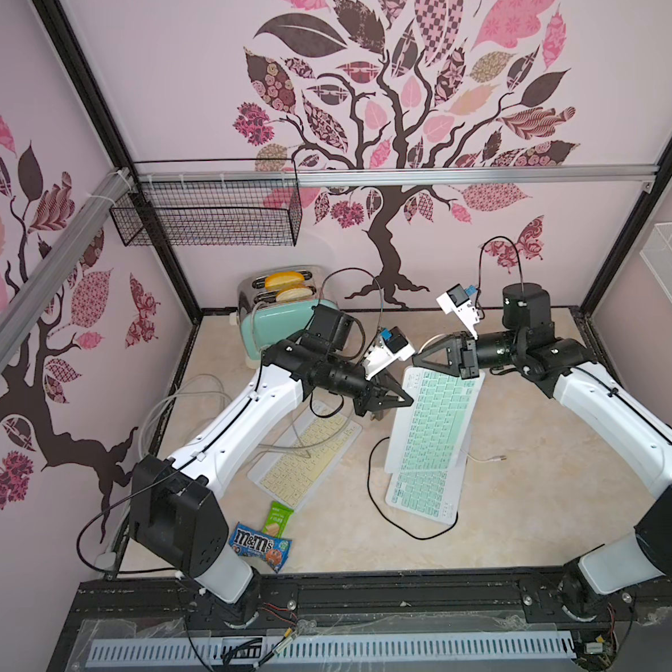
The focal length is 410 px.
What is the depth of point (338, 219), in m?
1.060
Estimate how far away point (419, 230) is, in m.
1.079
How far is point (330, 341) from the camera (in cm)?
63.9
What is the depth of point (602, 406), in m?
0.515
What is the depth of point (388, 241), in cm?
111.5
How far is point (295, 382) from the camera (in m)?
0.546
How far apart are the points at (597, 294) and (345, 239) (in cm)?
74.7
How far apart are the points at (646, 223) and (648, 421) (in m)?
0.747
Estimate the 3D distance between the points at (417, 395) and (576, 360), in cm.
26.7
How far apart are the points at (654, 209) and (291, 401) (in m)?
0.983
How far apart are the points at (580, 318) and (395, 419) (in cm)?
79.8
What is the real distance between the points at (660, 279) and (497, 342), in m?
0.522
